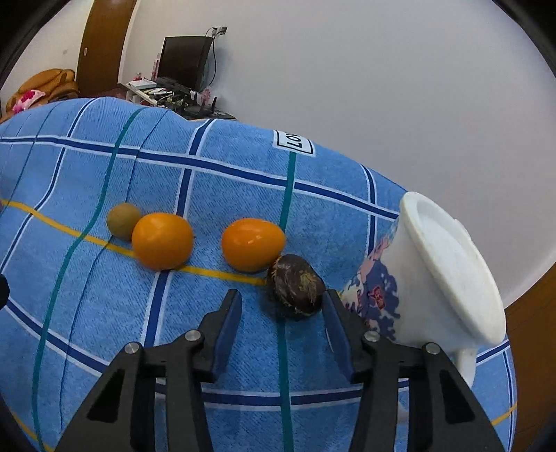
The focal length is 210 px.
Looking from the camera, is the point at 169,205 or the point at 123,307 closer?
the point at 123,307

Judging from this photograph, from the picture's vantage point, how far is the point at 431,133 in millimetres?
662

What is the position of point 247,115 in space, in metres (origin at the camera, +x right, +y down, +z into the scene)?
(-0.211, -0.797, 1.201)

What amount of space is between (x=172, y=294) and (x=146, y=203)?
74 mm

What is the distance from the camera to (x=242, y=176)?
15.3 cm

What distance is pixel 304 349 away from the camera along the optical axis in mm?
124

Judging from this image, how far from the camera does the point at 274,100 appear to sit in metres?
1.046

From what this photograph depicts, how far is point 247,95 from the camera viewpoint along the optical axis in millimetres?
1119

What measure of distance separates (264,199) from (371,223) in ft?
0.316

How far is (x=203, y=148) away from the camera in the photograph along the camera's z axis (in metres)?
0.145

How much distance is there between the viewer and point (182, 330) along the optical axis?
10.5cm

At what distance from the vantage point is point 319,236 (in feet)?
0.547

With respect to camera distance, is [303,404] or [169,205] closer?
[303,404]

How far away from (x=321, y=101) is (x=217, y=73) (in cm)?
86.8

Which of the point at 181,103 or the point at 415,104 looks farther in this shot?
the point at 181,103

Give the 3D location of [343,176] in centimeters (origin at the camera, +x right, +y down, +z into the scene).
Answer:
(5.6, -5.6, 17.7)

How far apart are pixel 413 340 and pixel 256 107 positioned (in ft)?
4.531

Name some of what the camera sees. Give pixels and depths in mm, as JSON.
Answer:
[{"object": "dark brown fruit", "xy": [297, 290], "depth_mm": 116}, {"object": "kiwi", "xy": [122, 221], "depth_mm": 114}]
